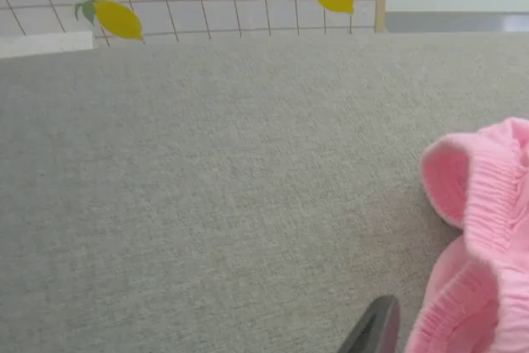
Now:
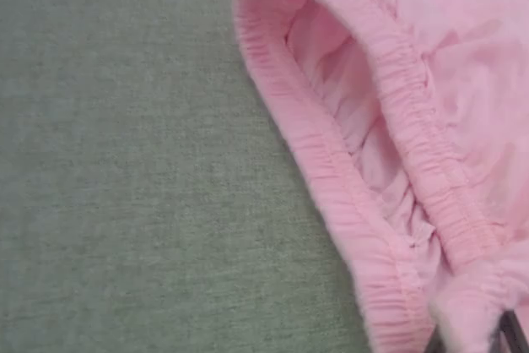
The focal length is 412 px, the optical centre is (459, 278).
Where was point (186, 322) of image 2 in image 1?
out of view
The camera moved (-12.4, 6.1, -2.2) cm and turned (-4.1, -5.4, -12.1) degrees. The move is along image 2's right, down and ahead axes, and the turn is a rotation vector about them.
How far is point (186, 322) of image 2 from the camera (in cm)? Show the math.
Same point in image 1: out of view, so can't triangulate
Depth by eye ≈ 11.0 cm
